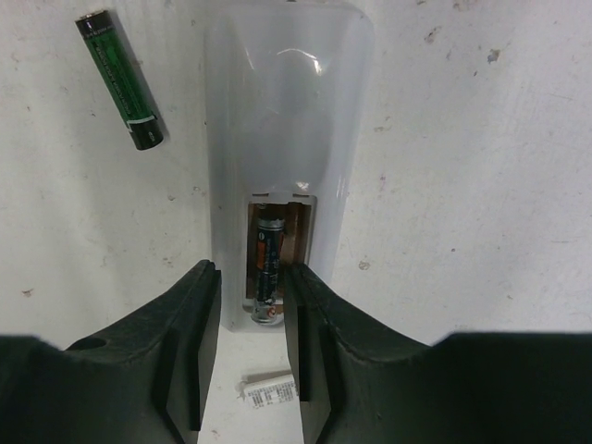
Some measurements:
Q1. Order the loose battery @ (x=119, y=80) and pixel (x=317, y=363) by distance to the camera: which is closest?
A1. Pixel (x=317, y=363)

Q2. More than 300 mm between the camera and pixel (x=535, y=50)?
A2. No

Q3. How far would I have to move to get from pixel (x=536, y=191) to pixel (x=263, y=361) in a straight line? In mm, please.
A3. Roughly 152 mm

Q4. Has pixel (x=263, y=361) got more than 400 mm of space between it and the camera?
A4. No

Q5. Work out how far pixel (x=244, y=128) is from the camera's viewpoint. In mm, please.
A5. Roughly 122 mm

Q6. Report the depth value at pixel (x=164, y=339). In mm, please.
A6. Roughly 76 mm

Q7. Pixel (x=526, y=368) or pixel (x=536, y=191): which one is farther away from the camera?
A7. Pixel (x=536, y=191)

